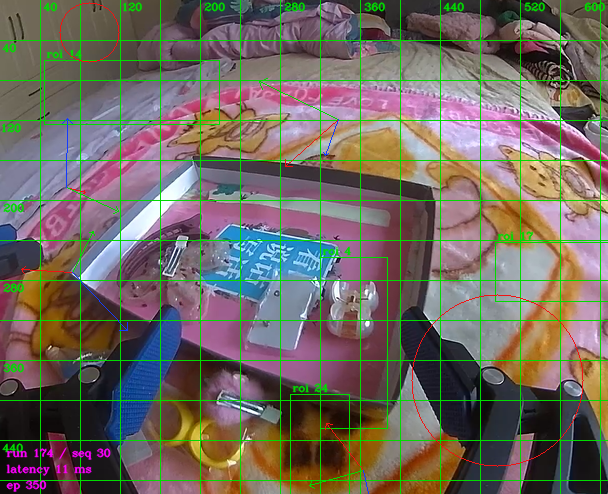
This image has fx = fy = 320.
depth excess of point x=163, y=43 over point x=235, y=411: 103.5 centimeters.
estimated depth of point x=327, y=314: 24.8 centimeters.
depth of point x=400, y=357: 20.4 centimeters.
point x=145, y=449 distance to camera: 17.2 centimeters.
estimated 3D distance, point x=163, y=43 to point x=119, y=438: 168.5 centimeters.
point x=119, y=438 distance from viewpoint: 5.9 centimeters.
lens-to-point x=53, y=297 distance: 26.3 centimeters.
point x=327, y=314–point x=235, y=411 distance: 10.7 centimeters.
